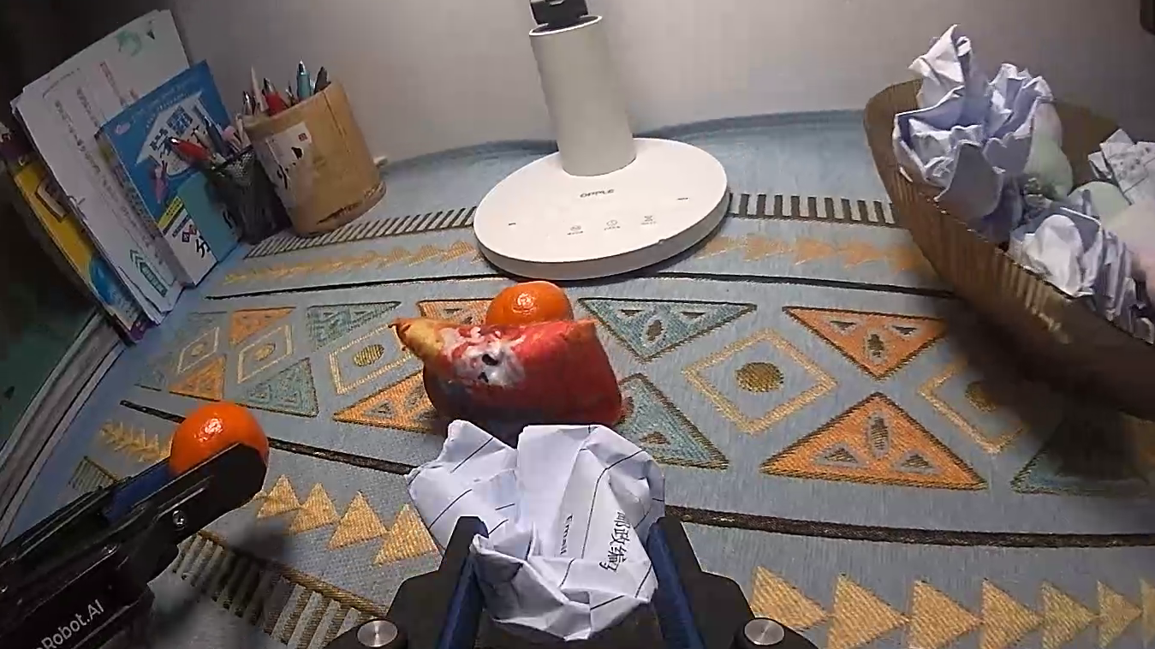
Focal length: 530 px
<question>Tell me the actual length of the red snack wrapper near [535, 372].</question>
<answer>Around 7.3 cm long.</answer>
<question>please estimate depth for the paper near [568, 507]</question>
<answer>10.9 cm from the camera.</answer>
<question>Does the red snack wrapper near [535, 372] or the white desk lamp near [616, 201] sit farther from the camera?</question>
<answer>The more distant is the white desk lamp.</answer>
